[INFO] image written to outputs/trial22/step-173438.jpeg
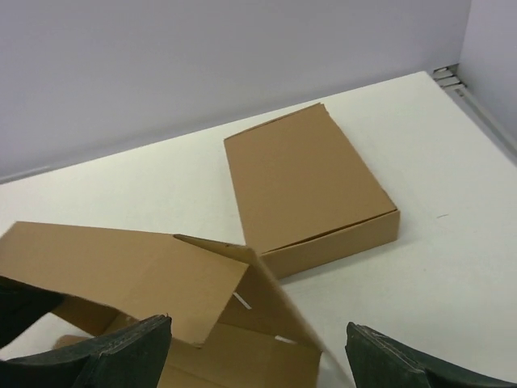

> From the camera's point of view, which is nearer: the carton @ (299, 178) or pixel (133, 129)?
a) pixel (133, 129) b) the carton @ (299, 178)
b
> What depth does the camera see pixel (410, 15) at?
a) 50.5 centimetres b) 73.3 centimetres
a
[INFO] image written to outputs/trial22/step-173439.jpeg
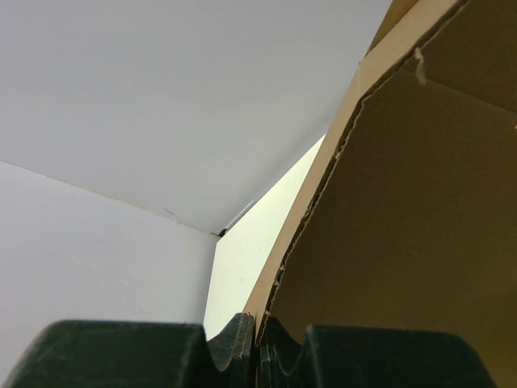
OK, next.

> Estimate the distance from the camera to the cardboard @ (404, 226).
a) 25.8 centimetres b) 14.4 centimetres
b
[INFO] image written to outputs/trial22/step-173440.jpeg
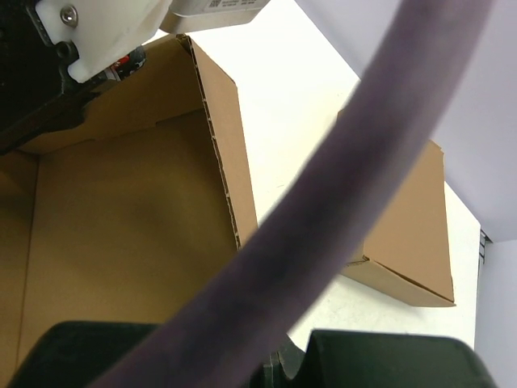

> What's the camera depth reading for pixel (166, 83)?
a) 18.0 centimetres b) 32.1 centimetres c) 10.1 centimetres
a
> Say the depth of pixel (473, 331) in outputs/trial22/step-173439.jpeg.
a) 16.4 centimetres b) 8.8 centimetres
a
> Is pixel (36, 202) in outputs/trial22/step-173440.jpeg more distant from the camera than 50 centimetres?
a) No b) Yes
a
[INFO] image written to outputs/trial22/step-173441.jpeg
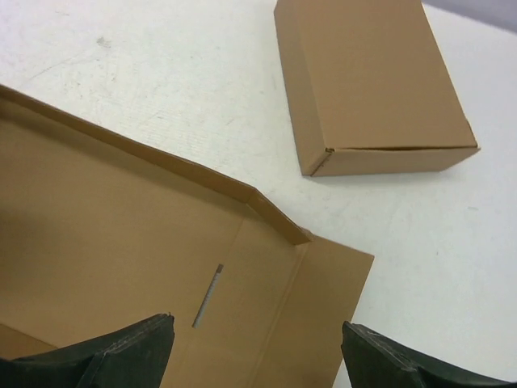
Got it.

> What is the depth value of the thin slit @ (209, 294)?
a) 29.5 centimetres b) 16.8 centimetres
a
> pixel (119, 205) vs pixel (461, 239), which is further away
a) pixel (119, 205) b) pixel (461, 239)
b
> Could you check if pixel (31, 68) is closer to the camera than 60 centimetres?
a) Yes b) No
a
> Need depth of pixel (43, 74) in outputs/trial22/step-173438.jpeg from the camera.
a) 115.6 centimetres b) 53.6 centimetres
b
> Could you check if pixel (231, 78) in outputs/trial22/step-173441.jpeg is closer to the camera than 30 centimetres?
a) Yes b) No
b
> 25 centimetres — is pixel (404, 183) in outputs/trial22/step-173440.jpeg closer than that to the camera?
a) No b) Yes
a
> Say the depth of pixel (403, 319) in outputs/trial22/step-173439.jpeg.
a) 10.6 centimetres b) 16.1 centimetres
b
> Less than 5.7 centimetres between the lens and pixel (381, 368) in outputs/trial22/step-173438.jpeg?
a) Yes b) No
b
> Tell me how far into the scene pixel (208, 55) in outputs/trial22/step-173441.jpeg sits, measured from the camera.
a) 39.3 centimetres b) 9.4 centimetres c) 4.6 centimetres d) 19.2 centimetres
a
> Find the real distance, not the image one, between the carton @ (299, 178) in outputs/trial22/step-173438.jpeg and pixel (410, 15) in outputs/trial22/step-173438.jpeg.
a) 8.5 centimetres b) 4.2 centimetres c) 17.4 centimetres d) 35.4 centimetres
d
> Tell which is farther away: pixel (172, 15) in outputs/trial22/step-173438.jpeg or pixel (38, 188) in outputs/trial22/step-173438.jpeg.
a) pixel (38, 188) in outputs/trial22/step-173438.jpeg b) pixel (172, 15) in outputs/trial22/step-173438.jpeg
a
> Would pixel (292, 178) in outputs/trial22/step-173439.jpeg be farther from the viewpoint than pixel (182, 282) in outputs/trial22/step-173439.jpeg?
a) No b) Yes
a
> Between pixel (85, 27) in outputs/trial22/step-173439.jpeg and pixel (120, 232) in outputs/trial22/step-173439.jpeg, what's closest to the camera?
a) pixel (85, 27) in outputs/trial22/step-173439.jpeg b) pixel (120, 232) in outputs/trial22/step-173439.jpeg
a
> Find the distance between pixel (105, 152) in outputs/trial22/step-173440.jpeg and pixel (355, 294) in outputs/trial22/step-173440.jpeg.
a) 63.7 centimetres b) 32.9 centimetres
b
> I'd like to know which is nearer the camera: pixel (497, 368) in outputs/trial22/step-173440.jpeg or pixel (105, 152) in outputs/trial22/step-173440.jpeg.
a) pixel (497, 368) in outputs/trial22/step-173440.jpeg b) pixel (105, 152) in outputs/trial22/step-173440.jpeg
b
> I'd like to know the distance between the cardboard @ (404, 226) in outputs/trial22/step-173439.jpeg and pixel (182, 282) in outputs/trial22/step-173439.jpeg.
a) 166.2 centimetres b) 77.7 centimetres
b
